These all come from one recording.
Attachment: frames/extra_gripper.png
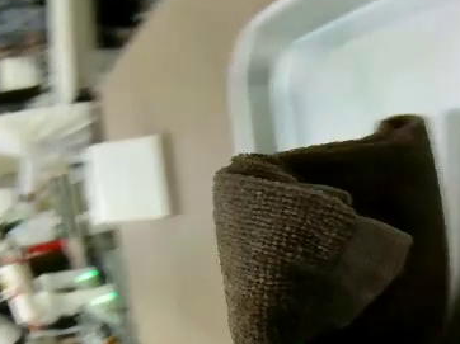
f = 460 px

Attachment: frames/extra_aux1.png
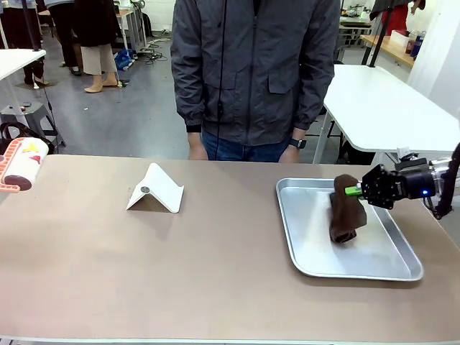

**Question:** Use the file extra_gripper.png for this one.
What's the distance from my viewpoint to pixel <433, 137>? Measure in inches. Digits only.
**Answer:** 7.9

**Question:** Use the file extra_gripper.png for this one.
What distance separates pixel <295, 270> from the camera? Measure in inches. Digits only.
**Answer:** 4.6

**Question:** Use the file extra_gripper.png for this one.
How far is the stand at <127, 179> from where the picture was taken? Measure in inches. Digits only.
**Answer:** 23.6

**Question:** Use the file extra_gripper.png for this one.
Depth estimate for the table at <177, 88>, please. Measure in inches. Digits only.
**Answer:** 20.6

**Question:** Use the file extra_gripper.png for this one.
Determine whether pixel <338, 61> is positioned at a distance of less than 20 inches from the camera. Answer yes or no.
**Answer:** Yes.

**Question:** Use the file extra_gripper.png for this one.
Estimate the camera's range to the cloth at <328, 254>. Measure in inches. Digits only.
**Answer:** 4.6

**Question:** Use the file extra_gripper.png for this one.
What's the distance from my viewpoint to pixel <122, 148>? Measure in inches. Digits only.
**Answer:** 23.7

